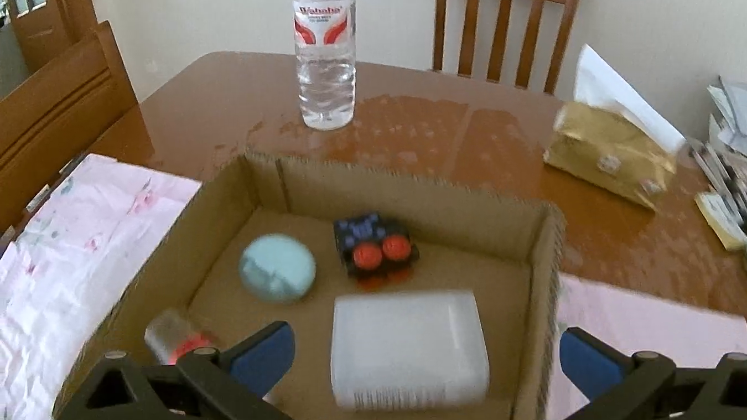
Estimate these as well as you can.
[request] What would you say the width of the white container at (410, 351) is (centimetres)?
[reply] 8.2 centimetres wide.
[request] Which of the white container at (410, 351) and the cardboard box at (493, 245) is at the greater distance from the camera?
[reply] Probably the cardboard box.
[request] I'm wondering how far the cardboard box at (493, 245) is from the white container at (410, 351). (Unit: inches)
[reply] They're about 4.9 inches apart.
